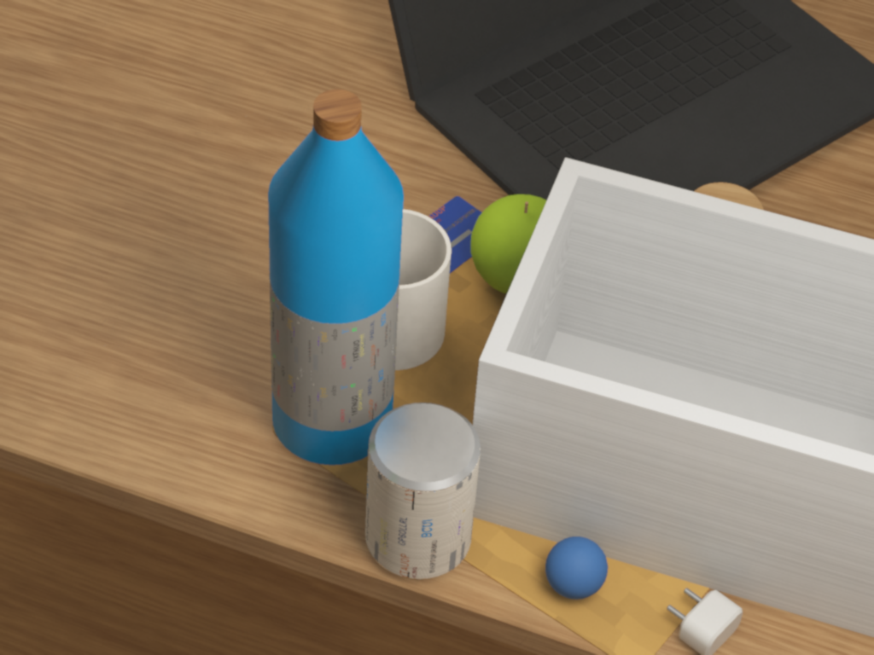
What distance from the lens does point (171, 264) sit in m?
1.64

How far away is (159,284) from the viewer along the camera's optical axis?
162.1 cm

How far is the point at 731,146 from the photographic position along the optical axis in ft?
5.68

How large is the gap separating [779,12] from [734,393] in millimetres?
434

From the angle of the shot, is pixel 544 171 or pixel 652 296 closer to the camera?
pixel 652 296

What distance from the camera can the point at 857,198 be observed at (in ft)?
5.64

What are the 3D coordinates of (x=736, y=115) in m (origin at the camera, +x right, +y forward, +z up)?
(0.250, 1.757, 0.177)

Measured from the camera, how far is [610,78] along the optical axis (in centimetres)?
177.8

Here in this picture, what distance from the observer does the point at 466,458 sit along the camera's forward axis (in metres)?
1.39

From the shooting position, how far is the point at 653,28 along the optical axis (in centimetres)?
182.3

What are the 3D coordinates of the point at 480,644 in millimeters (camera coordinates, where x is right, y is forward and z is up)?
(45, 2199, -331)

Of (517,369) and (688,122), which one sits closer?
(517,369)

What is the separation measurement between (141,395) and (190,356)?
0.169 ft

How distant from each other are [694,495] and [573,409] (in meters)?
0.10

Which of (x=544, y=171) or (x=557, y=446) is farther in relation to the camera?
(x=544, y=171)

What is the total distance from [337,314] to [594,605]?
271mm

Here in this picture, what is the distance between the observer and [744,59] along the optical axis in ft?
5.91
